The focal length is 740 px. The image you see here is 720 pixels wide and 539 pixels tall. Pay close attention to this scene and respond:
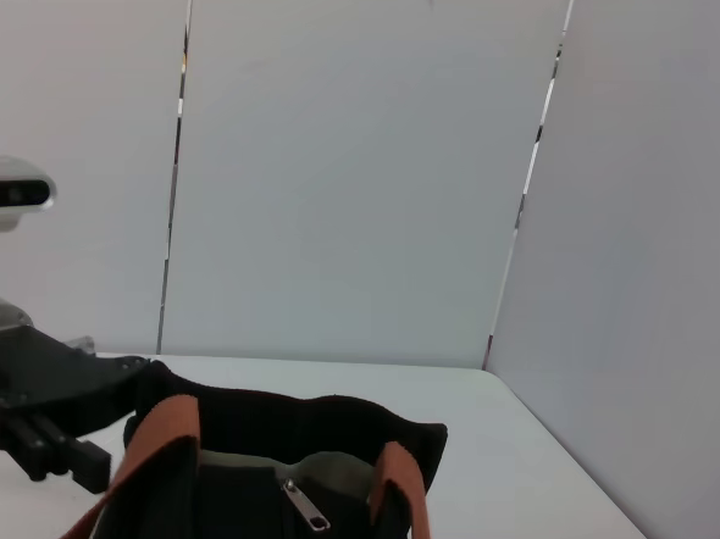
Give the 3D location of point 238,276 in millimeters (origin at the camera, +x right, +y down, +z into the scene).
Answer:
(-135, 7, 819)

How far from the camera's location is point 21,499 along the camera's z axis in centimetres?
55.0

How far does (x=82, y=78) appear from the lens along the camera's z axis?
2.353 feet

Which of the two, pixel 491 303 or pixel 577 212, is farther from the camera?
pixel 491 303

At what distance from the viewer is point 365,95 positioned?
0.789 metres

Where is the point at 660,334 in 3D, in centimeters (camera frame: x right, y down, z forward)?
(26.3, 5.7, 64.9)

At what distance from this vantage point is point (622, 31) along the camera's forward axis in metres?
0.729

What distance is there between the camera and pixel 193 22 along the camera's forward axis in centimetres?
72.5

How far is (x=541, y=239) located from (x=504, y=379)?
183mm

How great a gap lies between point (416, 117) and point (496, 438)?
35.4 centimetres

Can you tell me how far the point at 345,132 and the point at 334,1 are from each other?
0.131 metres

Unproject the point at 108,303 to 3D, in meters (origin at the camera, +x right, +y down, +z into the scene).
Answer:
(-0.268, 0.036, 0.793)

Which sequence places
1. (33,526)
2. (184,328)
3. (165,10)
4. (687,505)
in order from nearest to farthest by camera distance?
1. (33,526)
2. (687,505)
3. (165,10)
4. (184,328)

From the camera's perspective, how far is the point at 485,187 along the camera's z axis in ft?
2.817

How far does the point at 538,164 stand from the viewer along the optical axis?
0.855 m

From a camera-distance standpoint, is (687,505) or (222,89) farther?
(222,89)

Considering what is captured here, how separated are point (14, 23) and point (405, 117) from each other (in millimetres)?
390

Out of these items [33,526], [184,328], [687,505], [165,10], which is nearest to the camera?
[33,526]

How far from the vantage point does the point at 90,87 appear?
0.722 metres

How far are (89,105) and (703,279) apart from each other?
0.581m

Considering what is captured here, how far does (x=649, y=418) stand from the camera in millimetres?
655

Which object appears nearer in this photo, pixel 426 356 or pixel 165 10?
pixel 165 10

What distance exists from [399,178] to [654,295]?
303 millimetres
